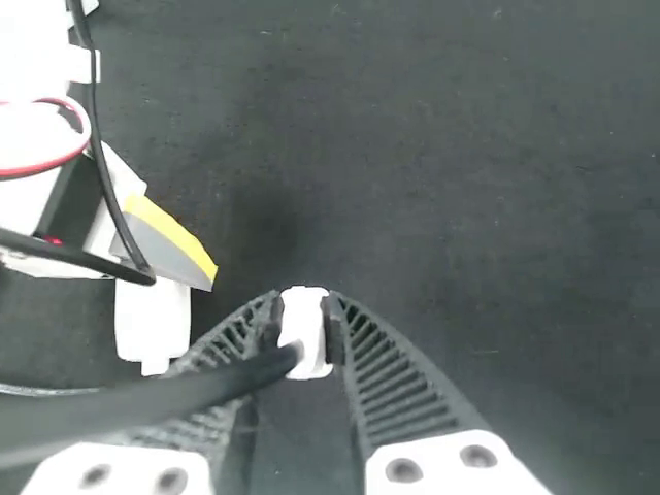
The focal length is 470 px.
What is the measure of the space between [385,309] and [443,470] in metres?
0.156

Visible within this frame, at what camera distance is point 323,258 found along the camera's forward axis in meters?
0.238

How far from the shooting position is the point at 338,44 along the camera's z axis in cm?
28.6

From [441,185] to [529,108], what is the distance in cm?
7.1

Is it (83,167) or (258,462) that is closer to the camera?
(83,167)

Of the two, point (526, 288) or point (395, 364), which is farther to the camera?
point (526, 288)

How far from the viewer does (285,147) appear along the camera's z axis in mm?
261

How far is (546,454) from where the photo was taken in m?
0.205

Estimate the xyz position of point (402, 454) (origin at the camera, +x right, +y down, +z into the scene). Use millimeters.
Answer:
(13, 34, 75)

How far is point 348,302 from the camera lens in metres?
0.122

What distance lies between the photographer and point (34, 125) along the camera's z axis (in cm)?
13.2

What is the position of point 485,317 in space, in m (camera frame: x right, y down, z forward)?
(0.078, 0.037, 0.227)

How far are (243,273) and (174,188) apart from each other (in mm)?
63

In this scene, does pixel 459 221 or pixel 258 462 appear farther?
pixel 459 221

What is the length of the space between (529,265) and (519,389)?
0.199 ft

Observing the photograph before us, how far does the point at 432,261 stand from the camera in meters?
0.237

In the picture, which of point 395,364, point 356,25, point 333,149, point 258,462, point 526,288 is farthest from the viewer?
point 356,25

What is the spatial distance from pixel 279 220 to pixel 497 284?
11.5 cm

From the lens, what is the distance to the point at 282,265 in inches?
9.31

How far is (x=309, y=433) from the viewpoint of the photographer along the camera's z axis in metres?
0.209

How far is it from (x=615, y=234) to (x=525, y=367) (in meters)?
0.086

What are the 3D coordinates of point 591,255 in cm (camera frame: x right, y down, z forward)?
(13.5, 0.7, 23.7)

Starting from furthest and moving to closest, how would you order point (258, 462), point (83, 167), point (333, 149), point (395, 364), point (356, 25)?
point (356, 25), point (333, 149), point (258, 462), point (83, 167), point (395, 364)
